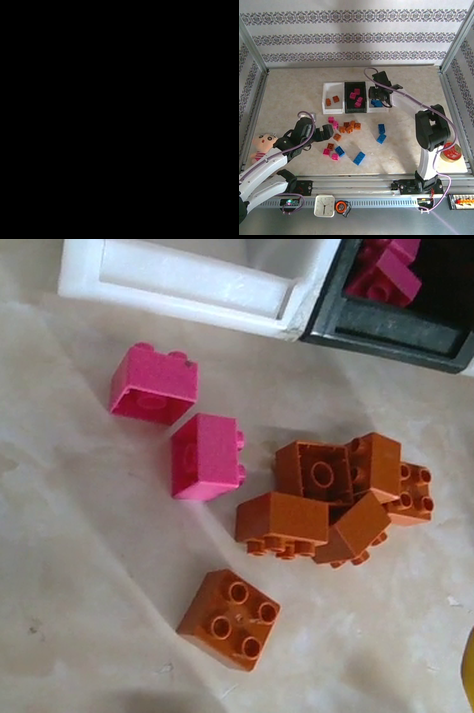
### how far is the spot at pixel x=126, y=256 from the single orange lego at pixel x=230, y=619 in real life
A rough figure will do.
16 centimetres.

### the depth at the single orange lego at pixel x=230, y=619? A rough figure will do.
21 centimetres.

### Report the depth value at the spot at pixel x=98, y=686. A rough figure will do.
20 centimetres.

